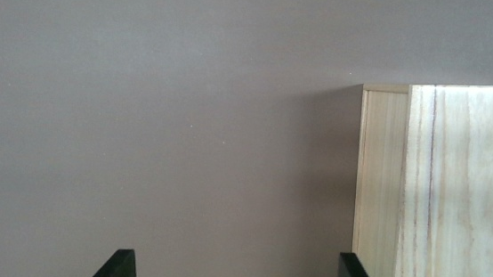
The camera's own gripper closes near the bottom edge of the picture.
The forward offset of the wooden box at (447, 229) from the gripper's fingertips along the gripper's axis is 26 cm.
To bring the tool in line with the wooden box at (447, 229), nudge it right.
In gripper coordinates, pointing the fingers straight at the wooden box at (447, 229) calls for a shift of 25 cm to the right and 7 cm down.
